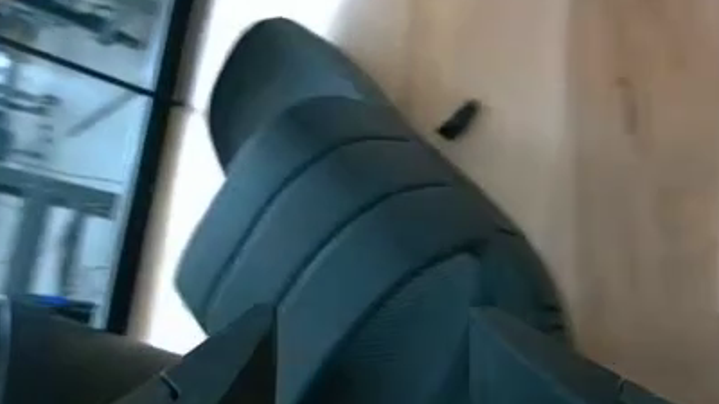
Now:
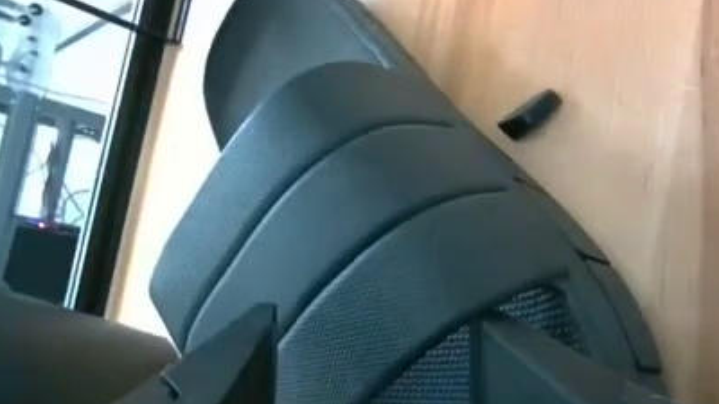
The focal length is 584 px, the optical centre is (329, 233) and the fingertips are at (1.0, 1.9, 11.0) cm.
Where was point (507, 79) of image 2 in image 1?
[443, 96]
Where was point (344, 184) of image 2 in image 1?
[322, 185]
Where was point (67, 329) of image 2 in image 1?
[99, 345]
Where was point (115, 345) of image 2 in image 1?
[137, 357]
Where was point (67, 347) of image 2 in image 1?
[98, 359]
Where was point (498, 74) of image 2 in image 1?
[437, 93]
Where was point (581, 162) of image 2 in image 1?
[493, 151]
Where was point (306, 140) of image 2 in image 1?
[292, 157]
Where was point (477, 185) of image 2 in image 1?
[420, 182]
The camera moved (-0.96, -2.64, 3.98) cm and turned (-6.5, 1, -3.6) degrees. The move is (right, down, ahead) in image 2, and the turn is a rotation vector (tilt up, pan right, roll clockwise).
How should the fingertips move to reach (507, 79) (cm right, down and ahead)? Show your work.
Match in image 1: (443, 96)
Lens distortion: small
Without the rotation = (443, 96) rotated by (6.5, -1, 3.6) degrees = (447, 32)
Shift in x = 447 - 507 = -60 px
Pixels from centre = 447 - 329 = 118 px
Depth = (focal length * move right - pixels from centre * move ahead) / shift = (584 * (-0.96) - 118 * 3.98) / (-60) = (-560.64 - 469.64) / (-60) = -1030.28 / (-60) = 17.2 cm
Right of the camera = (x - centre x) * depth / focal length = (507 - 329) * 17.2 / 584 = 5.2 cm
Down from the camera = (y - centre y) * depth / focal length = (79 - 233) * 17.2 / 584 = -4.5 cm
From the fingertips = (right, down, depth) - fingertips = (5.2, -4.5, 17.2) - (1.0, 1.9, 11.0) = (4.2, -6.4, 6.2) cm
Between the fingers? no
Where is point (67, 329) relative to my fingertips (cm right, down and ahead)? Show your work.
Match in image 1: (99, 345)
Lens distortion: small
Without the rotation = (99, 345) rotated by (6.5, -1, 3.6) degrees = (86, 263)
Shift in y = 263 - 329 = -66 px
Pixels from centre = 263 - 233 = 30 px
Depth = (focal length * move down - pixels from centre * move ahead) / shift = (584 * (-2.64) - 30 * 3.98) / (-66) = (-1541.76 - 119.4) / (-66) = -1661.16 / (-66) = 25.2 cm
Right of the camera = (x - centre x) * depth / focal length = (67 - 329) * 25.2 / 584 = -11.3 cm
Down from the camera = (y - centre y) * depth / focal length = (329 - 233) * 25.2 / 584 = 4.1 cm
From the fingertips = (right, down, depth) - fingertips = (-11.3, 4.1, 25.2) - (1.0, 1.9, 11.0) = (-12.3, 2.2, 14.2) cm
Between the fingers? no
